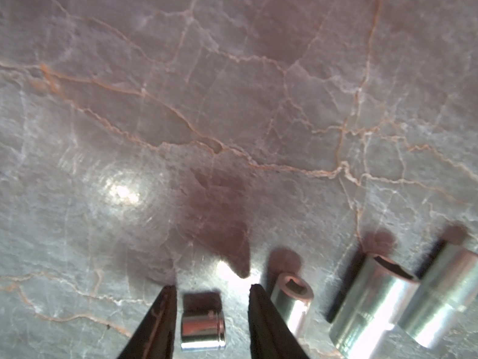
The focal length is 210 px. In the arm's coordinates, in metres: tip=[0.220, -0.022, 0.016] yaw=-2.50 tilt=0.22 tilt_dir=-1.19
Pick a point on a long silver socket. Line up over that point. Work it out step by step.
Long silver socket: pixel (383, 288)
Where the gripper would land: (210, 282)
Error right in the picture ~ 0.075 m
Error up in the picture ~ 0.005 m (as if seen from straight overhead; perspective puts the point's pixel below the landing spot)
Picture right, in the arm's axes = (cos(yaw), sin(yaw)) = (cos(-2.50), sin(-2.50)) = (-0.801, -0.598)
Picture up, in the arm's axes = (-sin(yaw), cos(yaw)) = (0.598, -0.801)
Move = error right * picture right + error up * picture up = 0.075 * (-0.801, -0.598) + 0.005 * (0.598, -0.801) = (-0.057, -0.049) m
Goal = tip + move = (0.220, -0.022) + (-0.057, -0.049) = (0.163, -0.071) m
Distance to move = sqrt((-0.057)**2 + (-0.049)**2) = 0.075 m
Lined up before the move (within 0.02 m)? 0.075 >= 0.02, so no
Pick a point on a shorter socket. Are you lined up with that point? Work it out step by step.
Shorter socket: pixel (202, 327)
Where the gripper would land: (210, 282)
Error right in the picture ~ -0.005 m
Error up in the picture ~ -0.015 m
Picture right, in the arm's axes = (cos(yaw), sin(yaw)) = (cos(-2.50), sin(-2.50)) = (-0.801, -0.598)
Picture up, in the arm's axes = (-sin(yaw), cos(yaw)) = (0.598, -0.801)
Move = error right * picture right + error up * picture up = -0.005 * (-0.801, -0.598) + (-0.015) * (0.598, -0.801) = (-0.005, 0.015) m
Goal = tip + move = (0.220, -0.022) + (-0.005, 0.015) = (0.215, -0.007) m
Distance to move = sqrt((-0.005)**2 + 0.015**2) = 0.016 m
Lined up (within 0.02 m)? 0.016 < 0.02, so yes
